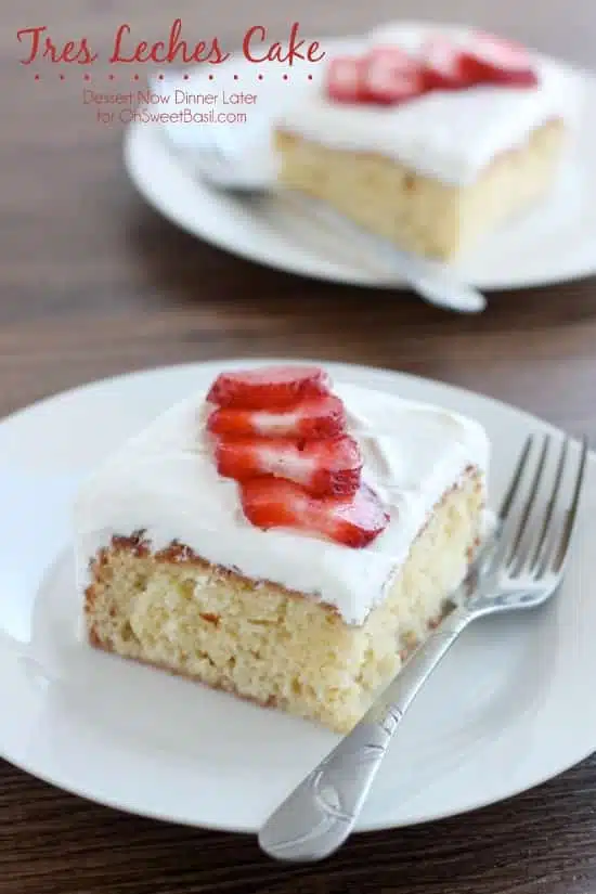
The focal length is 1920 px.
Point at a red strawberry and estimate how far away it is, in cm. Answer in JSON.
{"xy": [314, 512], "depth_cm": 48.0}
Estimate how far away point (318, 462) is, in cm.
49.2
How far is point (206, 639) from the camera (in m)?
0.498
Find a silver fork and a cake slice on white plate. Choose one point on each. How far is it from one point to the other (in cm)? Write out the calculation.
Silver fork: pixel (480, 595), depth ≈ 52.2 cm
Cake slice on white plate: pixel (281, 539), depth ≈ 47.5 cm
Difference across the image ≈ 5.7 cm
Depth difference = 52.2 − 47.5 = 4.7 cm
Straight-line distance = √(difference across the image² + depth difference²) = √(5.7² + 4.7²) = 7.4 cm
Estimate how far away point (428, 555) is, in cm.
51.5
